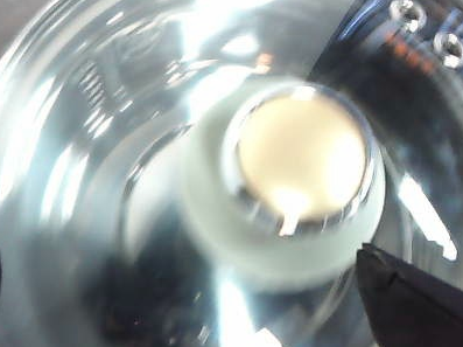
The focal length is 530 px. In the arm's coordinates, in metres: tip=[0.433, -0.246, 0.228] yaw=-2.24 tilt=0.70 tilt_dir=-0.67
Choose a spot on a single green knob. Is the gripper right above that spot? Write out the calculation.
Single green knob: pixel (293, 184)
Where the gripper would land: (183, 313)
Gap right in the image ≈ 0.034 m
Gap up in the image ≈ 0.027 m
Image right, in the arm's axes = (cos(yaw), sin(yaw)) = (cos(-2.24), sin(-2.24)) = (-0.620, -0.784)
Image up, in the arm's axes = (-sin(yaw), cos(yaw)) = (0.784, -0.620)
Move = gap right × image right + gap up × image up = 0.034 × (-0.620, -0.784) + 0.027 × (0.784, -0.620) = (0.000, -0.043) m
New position = tip + move = (0.433, -0.246) + (0.000, -0.043) = (0.433, -0.289) m
Distance to move = √(0.000² + (-0.043)²) = 0.043 m
Lined up (within 0.02 m)? 0.043 ≥ 0.02, so no
